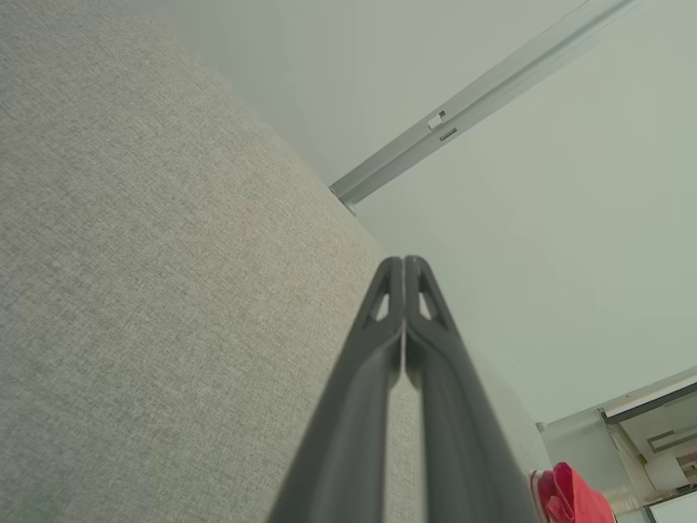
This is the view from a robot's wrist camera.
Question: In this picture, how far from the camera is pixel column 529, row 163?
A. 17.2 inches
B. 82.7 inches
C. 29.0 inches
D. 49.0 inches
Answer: C. 29.0 inches

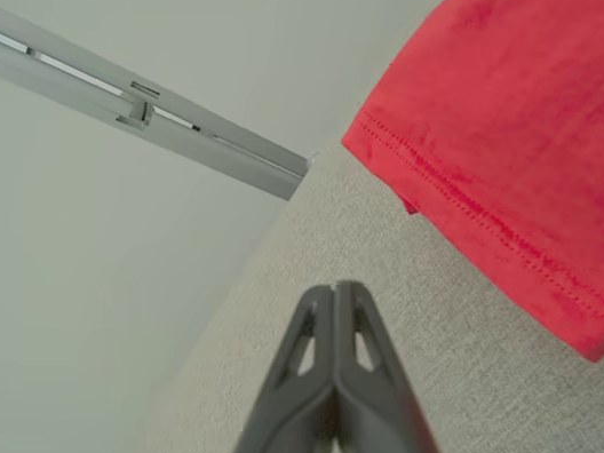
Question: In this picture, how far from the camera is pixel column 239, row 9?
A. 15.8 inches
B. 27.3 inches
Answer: B. 27.3 inches

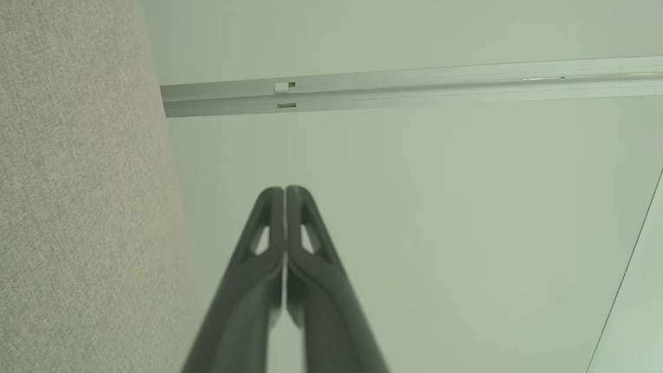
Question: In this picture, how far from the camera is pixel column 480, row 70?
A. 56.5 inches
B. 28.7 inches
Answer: B. 28.7 inches

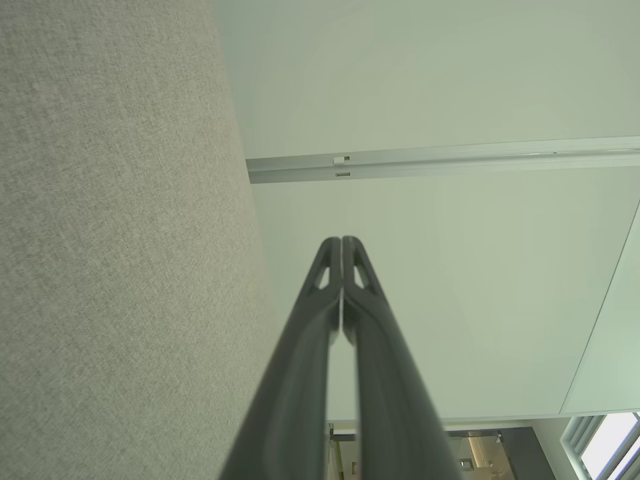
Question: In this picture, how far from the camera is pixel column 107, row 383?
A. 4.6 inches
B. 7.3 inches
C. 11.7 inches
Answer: B. 7.3 inches

